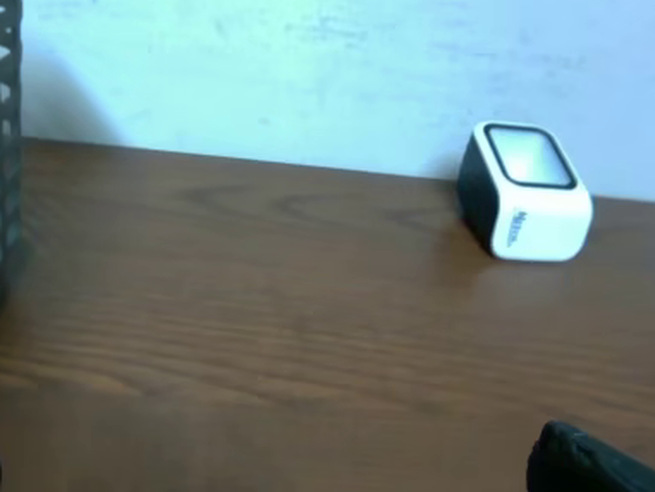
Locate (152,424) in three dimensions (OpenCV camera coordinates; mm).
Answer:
(-95, 96, 290)

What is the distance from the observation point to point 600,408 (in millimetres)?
370

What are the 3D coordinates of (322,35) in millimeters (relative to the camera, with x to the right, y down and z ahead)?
(-7, -206, 551)

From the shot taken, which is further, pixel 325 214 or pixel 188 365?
pixel 325 214

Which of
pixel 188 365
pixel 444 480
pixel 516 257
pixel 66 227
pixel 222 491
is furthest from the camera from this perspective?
pixel 516 257

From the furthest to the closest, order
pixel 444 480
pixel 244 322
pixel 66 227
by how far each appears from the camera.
pixel 66 227, pixel 244 322, pixel 444 480

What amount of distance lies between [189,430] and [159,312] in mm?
102

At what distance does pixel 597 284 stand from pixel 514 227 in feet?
0.29

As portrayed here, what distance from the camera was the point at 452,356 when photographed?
38.7 centimetres

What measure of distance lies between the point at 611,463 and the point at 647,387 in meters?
0.37

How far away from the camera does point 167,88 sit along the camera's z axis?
56.4 centimetres

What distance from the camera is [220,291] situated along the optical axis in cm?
40.1

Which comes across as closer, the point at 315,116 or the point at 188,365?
the point at 188,365

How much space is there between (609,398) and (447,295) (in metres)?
0.13

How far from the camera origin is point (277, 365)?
348 millimetres

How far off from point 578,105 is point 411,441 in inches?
17.79

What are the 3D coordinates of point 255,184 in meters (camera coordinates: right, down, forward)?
(-0.074, -0.061, 0.558)

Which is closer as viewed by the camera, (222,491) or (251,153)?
(222,491)

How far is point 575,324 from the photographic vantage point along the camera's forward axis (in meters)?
0.45

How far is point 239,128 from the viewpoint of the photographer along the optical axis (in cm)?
59.4

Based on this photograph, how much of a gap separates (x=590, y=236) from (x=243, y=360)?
40.0 cm

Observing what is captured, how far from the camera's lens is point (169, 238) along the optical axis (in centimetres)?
44.7

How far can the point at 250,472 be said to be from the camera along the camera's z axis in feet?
0.91
